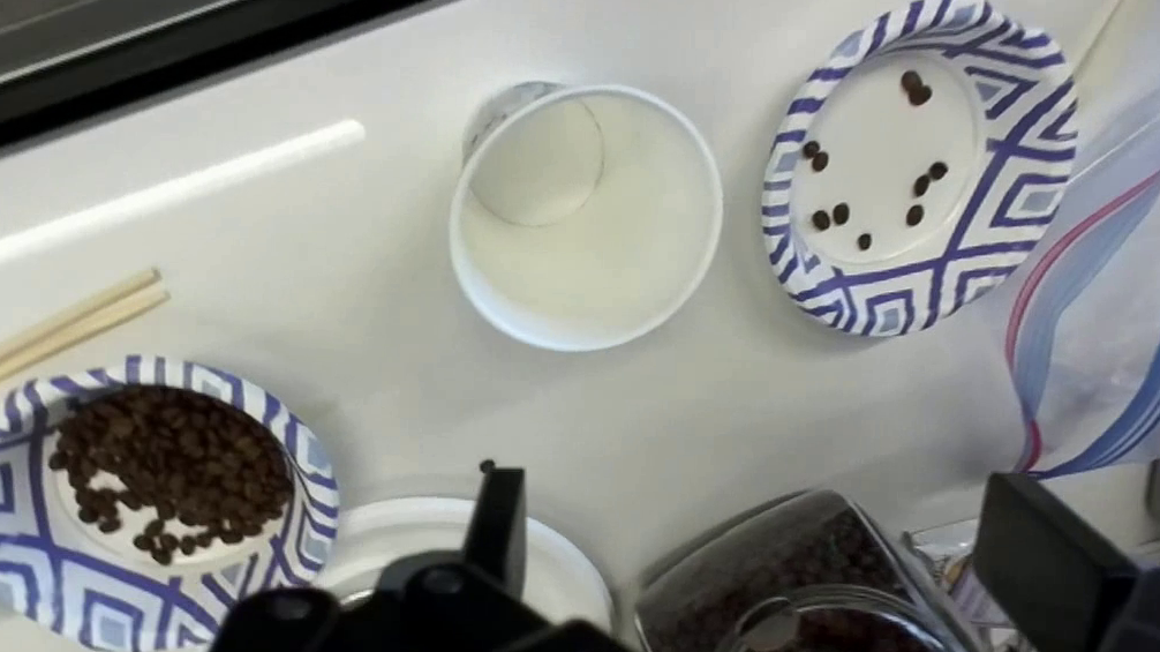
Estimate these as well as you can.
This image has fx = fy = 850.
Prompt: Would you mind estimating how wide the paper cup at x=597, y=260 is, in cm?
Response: 12.6 cm.

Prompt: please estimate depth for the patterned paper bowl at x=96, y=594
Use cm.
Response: 38.7 cm.

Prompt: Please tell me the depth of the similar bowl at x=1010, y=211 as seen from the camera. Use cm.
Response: 40.6 cm.

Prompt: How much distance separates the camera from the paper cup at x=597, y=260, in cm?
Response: 39.8 cm.

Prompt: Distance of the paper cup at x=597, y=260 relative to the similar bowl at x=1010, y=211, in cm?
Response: 20.0 cm.

